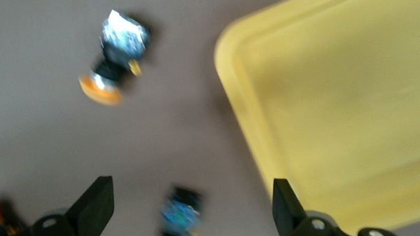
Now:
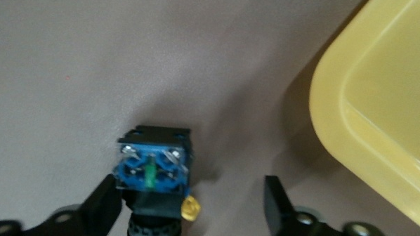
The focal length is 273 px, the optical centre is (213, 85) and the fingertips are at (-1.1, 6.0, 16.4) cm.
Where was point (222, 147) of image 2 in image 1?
[166, 50]
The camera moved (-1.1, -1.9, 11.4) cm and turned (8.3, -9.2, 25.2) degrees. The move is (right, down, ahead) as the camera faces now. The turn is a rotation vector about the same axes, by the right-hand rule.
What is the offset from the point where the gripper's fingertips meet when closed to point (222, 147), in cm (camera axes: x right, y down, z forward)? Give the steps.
In image 1: (166, 50)
Lens distortion: small
Corrected for the turn = (166, 50) rotated by (-8.3, 9.2, -25.2) degrees = (207, 102)
Disparity in y = 102 - 147 = -45 px
Pixels from centre = 102 - 85 = 17 px
Depth = (focal length · move down - pixels from centre · move ahead) / disparity = (273 · (-1.9) - 17 · 11.4) / (-45) = (-518.7 - 193.8) / (-45) = -712.5 / (-45) = 15.8 cm
Right of the camera = (x - centre x) · depth / focal length = (222 - 213) · 15.8 / 273 = 0.5 cm
Down from the camera = (y - centre y) · depth / focal length = (147 - 85) · 15.8 / 273 = 3.6 cm
From the fingertips = (right, down, depth) - fingertips = (0.5, 3.6, 15.8) - (-1.1, 6.0, 16.4) = (1.6, -2.4, -0.6) cm
Between the fingers? no
